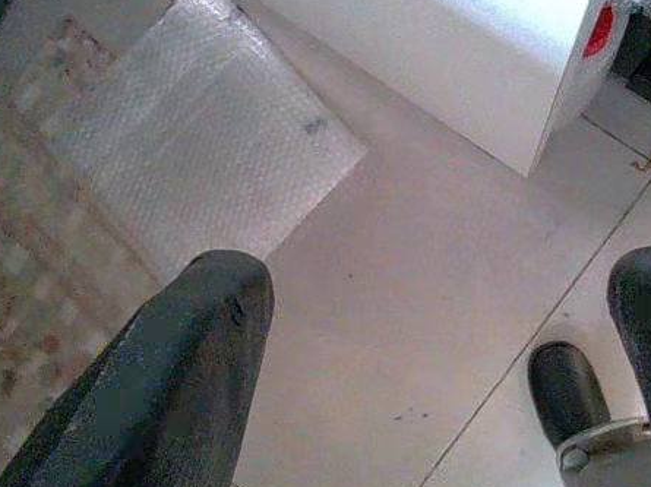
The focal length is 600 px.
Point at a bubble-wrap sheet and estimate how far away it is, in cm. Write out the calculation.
Pixel: (201, 139)
Endpoints: (115, 217), (288, 65)
Size in pixels = sqrt((288 - 115)^2 + (217 - 65)^2) = 230 px
Actual size: about 28.1 cm
Distance from the camera = focal length * actual size / size in pixels = 600 * 28.1 / 230 = 73.3 cm
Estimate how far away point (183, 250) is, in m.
0.708
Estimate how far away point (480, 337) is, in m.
0.648
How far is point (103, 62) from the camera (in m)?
0.733
